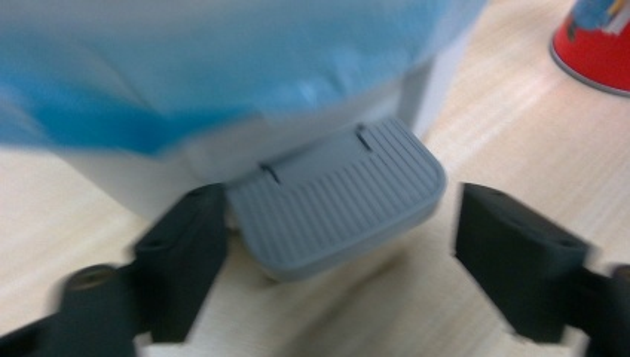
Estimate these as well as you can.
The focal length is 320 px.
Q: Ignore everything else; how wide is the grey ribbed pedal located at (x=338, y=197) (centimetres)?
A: 6.0 centimetres.
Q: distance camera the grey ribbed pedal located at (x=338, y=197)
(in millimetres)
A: 109 millimetres.
